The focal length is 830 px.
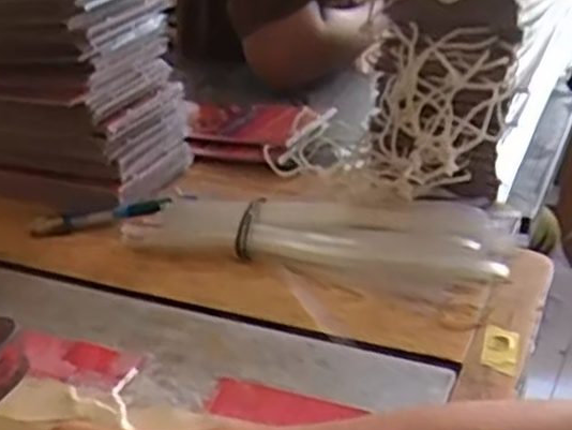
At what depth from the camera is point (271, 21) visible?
3.393 feet

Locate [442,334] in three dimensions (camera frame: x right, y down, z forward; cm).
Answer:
(10.2, 7.8, 54.8)

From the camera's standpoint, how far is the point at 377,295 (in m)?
0.59

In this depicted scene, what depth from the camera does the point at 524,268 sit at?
0.62m

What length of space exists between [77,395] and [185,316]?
0.10 metres

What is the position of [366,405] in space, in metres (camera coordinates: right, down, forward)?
(0.047, 0.110, 0.482)

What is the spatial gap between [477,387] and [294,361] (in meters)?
0.11

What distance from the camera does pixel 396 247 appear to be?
0.63 m

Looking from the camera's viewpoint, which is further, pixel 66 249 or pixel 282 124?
pixel 282 124

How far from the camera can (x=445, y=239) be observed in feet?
2.11

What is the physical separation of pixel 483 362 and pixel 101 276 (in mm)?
294

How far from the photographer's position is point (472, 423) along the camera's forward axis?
0.37 m

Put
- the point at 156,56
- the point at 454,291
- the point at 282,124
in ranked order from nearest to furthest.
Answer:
the point at 454,291, the point at 156,56, the point at 282,124

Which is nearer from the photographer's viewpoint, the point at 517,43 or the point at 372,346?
the point at 372,346

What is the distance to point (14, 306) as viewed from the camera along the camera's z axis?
59.4 centimetres

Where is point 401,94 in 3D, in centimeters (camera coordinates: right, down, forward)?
(9.4, -9.8, 68.0)

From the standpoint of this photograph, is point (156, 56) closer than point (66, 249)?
No

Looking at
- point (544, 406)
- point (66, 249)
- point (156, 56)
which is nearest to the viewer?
point (544, 406)

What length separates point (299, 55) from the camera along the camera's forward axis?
101.4cm

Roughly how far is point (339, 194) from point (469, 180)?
111 millimetres

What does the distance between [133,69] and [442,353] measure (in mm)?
382

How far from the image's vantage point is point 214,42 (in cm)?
117.2

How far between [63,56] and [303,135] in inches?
10.46
